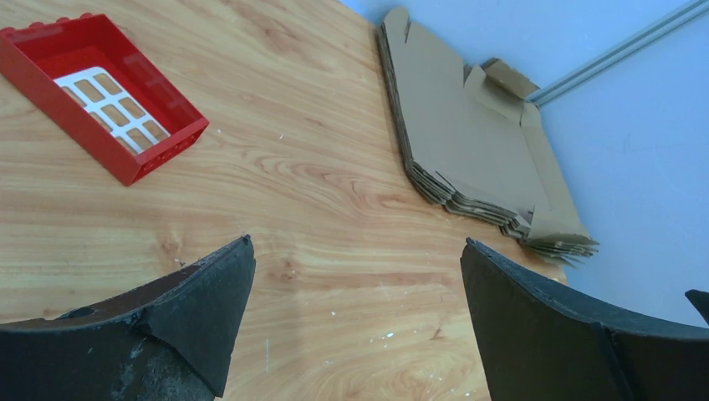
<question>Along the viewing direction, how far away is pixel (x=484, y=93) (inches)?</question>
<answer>Its depth is about 30.9 inches.</answer>
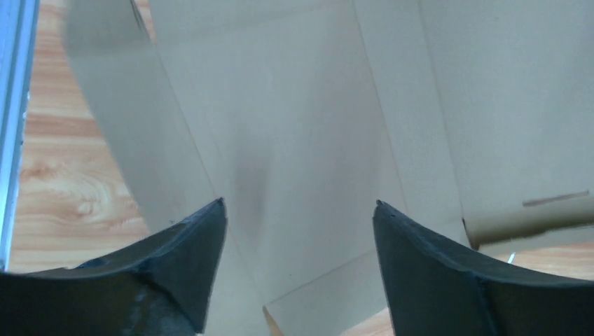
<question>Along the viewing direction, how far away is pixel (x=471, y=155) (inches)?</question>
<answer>Its depth is about 12.4 inches.</answer>
